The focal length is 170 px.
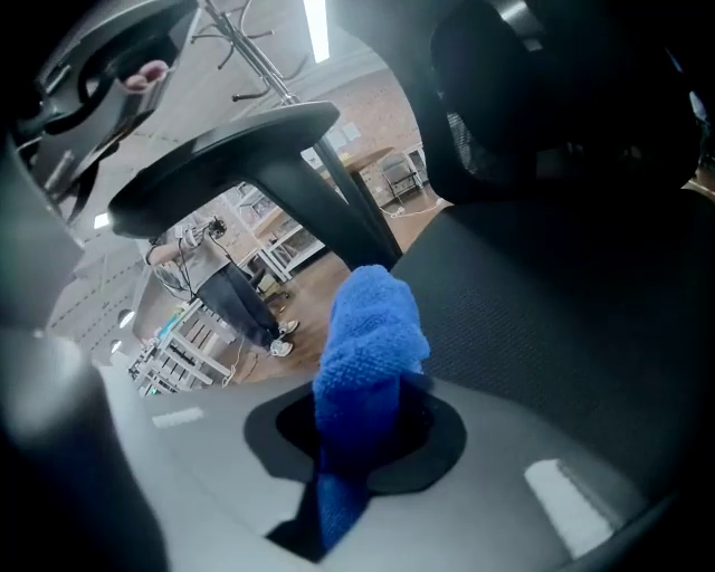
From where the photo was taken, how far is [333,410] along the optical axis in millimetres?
69

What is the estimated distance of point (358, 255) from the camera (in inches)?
8.41

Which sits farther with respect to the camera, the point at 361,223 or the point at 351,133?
the point at 351,133

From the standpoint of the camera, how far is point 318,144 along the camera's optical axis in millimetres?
390

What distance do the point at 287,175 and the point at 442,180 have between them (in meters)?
0.257

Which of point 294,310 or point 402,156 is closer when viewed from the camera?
point 294,310

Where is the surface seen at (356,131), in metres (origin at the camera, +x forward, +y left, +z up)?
(2.193, 0.037, 2.500)

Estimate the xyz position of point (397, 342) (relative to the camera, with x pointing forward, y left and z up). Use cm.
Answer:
(7.9, -1.8, -2.8)

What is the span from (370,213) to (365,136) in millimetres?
2804

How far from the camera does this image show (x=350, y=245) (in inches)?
8.06

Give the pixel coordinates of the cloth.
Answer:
(366, 334)

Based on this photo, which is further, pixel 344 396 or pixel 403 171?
pixel 403 171

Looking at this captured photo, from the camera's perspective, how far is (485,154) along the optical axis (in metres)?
0.184

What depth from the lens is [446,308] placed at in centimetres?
12.6

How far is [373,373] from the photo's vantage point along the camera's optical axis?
7.2 cm

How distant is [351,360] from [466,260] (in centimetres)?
15.0

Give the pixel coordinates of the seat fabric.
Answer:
(559, 323)

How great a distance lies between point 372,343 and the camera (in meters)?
0.077

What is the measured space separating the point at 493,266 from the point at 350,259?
15.7 cm
